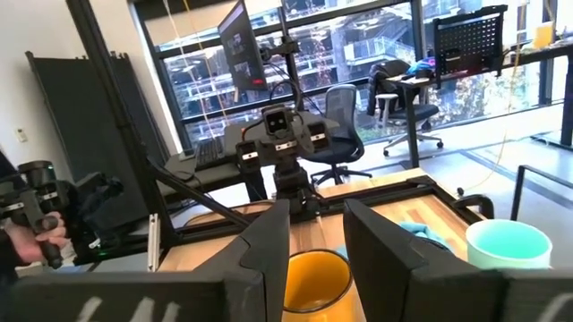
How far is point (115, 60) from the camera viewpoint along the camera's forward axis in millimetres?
3151

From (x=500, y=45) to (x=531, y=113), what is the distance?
234.7 centimetres

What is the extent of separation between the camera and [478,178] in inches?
102.15

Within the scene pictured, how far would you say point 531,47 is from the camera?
2.301m

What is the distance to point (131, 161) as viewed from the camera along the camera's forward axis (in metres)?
0.714

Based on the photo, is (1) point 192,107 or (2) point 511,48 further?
(1) point 192,107

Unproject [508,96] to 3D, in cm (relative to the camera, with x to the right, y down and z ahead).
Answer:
(271.7, -82.5, 360.0)

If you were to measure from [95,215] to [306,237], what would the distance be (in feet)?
2.044

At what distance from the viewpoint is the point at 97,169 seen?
9.099 ft

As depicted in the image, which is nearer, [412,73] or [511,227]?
[511,227]

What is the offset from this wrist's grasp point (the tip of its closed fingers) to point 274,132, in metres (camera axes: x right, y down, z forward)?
(-0.049, -0.080, 0.511)

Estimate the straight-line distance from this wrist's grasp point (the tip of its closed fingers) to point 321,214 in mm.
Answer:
694

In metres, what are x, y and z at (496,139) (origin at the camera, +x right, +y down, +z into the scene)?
(2.343, -0.251, 3.300)

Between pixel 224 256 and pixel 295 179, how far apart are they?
68.5 cm

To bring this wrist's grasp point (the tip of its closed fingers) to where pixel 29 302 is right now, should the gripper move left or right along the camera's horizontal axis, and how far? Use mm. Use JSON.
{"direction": "left", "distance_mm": 43}

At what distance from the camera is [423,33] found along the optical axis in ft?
11.321

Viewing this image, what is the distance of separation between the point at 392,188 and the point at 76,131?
3.024m

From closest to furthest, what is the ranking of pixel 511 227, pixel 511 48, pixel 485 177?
pixel 511 227 < pixel 511 48 < pixel 485 177

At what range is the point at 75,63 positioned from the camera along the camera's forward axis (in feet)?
9.213

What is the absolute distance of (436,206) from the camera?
27.81 inches

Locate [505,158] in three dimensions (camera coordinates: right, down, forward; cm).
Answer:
(211.1, -3.1, 284.6)

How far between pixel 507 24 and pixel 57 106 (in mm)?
3757

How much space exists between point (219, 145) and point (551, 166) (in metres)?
2.846

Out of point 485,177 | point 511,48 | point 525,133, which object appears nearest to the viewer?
point 511,48

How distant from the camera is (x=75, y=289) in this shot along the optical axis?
0.035 m

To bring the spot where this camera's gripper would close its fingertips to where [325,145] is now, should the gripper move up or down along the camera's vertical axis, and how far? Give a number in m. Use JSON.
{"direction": "up", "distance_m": 0.053}

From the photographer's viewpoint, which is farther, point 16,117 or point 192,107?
point 192,107
